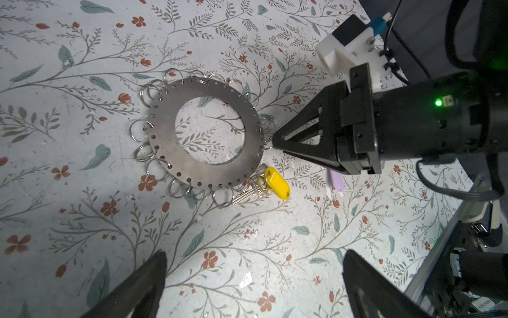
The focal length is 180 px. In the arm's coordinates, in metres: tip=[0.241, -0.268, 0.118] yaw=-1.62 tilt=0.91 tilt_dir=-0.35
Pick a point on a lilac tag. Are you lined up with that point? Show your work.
Lilac tag: at (335, 179)
Where the gripper would land if it went straight down: (215, 250)
Gap right in the image ≈ 0.170 m
Gap up in the image ≈ 0.084 m
Image right, in the arm's axes = (cos(yaw), sin(yaw)) = (cos(-1.62), sin(-1.62)) = (-0.049, -0.999)
Image up, in the arm's axes = (-sin(yaw), cos(yaw)) = (0.999, -0.049)
Move = gap right × image right + gap up × image up = 0.170 × (-0.049, -0.999) + 0.084 × (0.999, -0.049) = (0.076, -0.174) m
New position = tip + move = (0.241, -0.268) + (0.076, -0.174) = (0.317, -0.442) m
Length of the move = √(0.076² + (-0.174)²) = 0.190 m
Lined up (within 0.02 m)? 0.190 ≥ 0.02, so no
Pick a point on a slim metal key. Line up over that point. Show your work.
Slim metal key: at (246, 193)
Where the gripper would land if it went straight down: (215, 250)
Gap right in the image ≈ 0.033 m
Gap up in the image ≈ 0.057 m
Image right, in the arm's axes = (cos(yaw), sin(yaw)) = (cos(-1.62), sin(-1.62)) = (-0.049, -0.999)
Image up, in the arm's axes = (-sin(yaw), cos(yaw)) = (0.999, -0.049)
Move = gap right × image right + gap up × image up = 0.033 × (-0.049, -0.999) + 0.057 × (0.999, -0.049) = (0.055, -0.036) m
New position = tip + move = (0.241, -0.268) + (0.055, -0.036) = (0.296, -0.304) m
Length of the move = √(0.055² + (-0.036)²) = 0.066 m
Lined up before moving (within 0.02 m)? 0.066 ≥ 0.02, so no
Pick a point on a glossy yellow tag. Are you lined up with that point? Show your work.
Glossy yellow tag: at (276, 182)
Where the gripper would land if it went straight down: (215, 250)
Gap right in the image ≈ 0.067 m
Gap up in the image ≈ 0.069 m
Image right, in the arm's axes = (cos(yaw), sin(yaw)) = (cos(-1.62), sin(-1.62)) = (-0.049, -0.999)
Image up, in the arm's axes = (-sin(yaw), cos(yaw)) = (0.999, -0.049)
Move = gap right × image right + gap up × image up = 0.067 × (-0.049, -0.999) + 0.069 × (0.999, -0.049) = (0.066, -0.070) m
New position = tip + move = (0.241, -0.268) + (0.066, -0.070) = (0.307, -0.338) m
Length of the move = √(0.066² + (-0.070)²) = 0.096 m
Lined up (within 0.02 m)? 0.096 ≥ 0.02, so no
